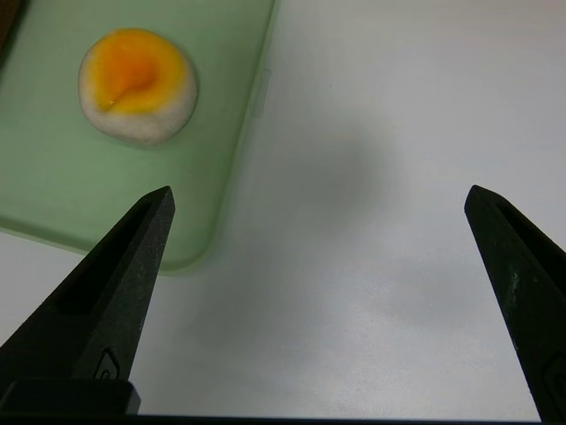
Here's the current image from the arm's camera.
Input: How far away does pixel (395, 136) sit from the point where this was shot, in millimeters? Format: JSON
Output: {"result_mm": 235}
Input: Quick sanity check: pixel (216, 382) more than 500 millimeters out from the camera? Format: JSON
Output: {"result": false}
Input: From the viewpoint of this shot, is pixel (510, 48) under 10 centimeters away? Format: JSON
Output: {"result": false}
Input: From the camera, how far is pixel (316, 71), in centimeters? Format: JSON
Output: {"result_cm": 24.0}
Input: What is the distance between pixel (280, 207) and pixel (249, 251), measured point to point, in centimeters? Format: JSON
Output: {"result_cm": 3.4}
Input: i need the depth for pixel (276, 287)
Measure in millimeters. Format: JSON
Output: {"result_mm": 237}
